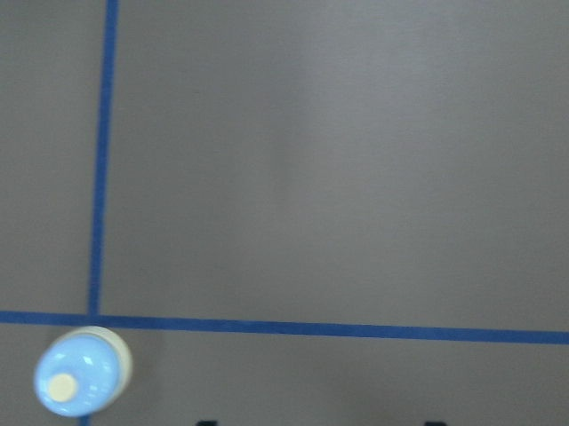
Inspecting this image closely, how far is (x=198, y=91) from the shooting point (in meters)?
0.330

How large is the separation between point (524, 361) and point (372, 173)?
19.0 centimetres

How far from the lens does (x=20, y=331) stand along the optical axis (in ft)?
1.090

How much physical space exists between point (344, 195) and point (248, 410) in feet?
0.615

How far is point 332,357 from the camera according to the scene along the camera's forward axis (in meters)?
0.325

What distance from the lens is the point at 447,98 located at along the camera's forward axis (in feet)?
1.062

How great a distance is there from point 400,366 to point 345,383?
0.150 ft

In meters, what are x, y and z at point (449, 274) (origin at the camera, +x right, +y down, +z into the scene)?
(0.130, 0.050, 0.323)

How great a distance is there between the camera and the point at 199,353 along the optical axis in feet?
1.074

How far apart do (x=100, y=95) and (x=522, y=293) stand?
0.372 metres

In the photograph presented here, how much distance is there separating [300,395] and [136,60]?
299mm

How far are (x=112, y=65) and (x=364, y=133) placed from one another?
0.693 feet

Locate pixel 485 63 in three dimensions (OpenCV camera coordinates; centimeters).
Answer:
(15.9, -11.7, 32.3)

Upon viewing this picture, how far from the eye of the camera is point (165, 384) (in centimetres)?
32.8

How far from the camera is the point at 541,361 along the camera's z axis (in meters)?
0.320

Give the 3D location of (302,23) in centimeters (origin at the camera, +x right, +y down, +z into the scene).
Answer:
(1.4, -15.1, 32.8)

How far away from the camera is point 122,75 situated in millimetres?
332

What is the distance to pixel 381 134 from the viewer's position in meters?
0.325
